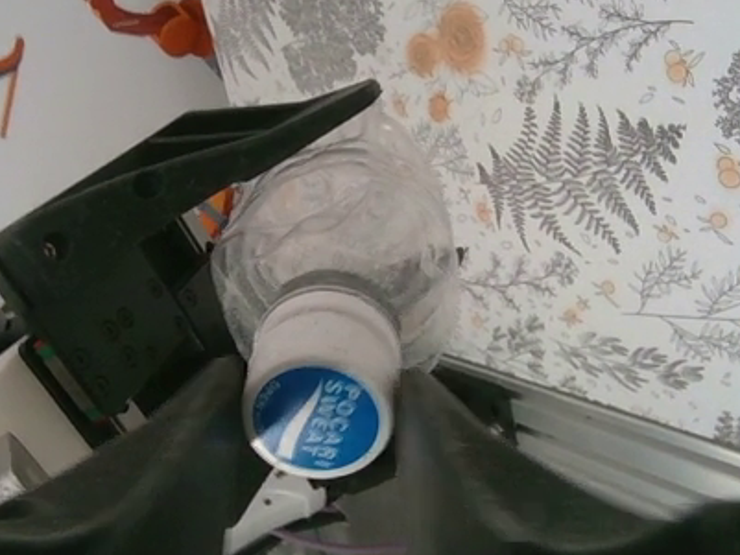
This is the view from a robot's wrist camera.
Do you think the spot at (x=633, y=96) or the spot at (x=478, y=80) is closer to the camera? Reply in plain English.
I'd say the spot at (x=633, y=96).
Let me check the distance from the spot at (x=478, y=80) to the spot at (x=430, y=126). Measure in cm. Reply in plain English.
Close to 6.4 cm.
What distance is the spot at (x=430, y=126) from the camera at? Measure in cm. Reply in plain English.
About 54.0 cm.
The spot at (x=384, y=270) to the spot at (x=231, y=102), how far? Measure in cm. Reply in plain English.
Best guess: 65.2 cm.
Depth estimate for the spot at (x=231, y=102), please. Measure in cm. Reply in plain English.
Roughly 77.9 cm.
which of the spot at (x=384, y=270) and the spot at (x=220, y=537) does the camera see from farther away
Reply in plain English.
The spot at (x=384, y=270) is the more distant one.
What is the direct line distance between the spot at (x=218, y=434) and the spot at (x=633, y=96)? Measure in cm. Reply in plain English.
About 35.4 cm.
